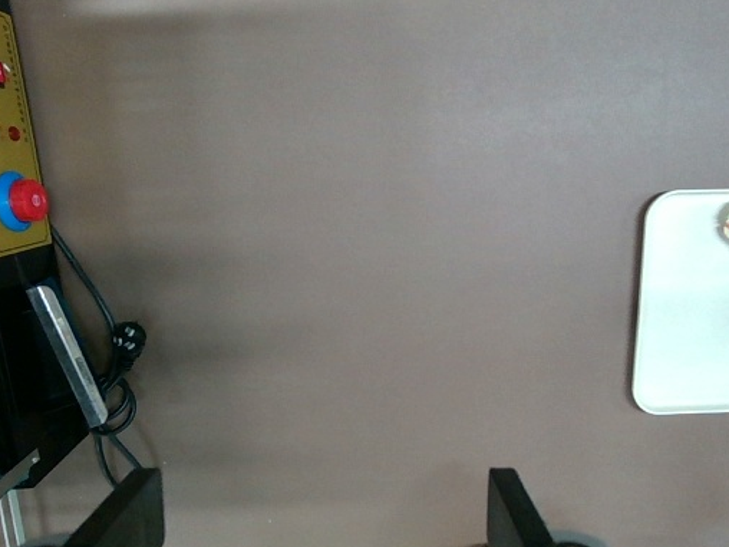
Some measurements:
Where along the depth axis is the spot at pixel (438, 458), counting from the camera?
Approximately 0.653 m.
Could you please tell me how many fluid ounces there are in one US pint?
There are 16 US fluid ounces in one US pint.
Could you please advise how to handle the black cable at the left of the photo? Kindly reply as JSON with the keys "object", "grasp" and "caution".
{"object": "black cable", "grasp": "Grip it gently by the plug-like end rather than pulling on the cord", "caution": "Check whether it is connected or snagged before moving it"}
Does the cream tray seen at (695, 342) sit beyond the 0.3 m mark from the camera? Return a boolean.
True
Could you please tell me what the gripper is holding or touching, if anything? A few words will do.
Nothing; the gripper is empty.
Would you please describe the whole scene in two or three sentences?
The view looks down on a mostly bare, grey-brown surface with a pale, rounded-corner tray partly visible at the right edge. At the left are a yellow panel with a red button on a blue base, some dark equipment and a looped black cable. Two dark gripper fingers show at the bottom of the picture.
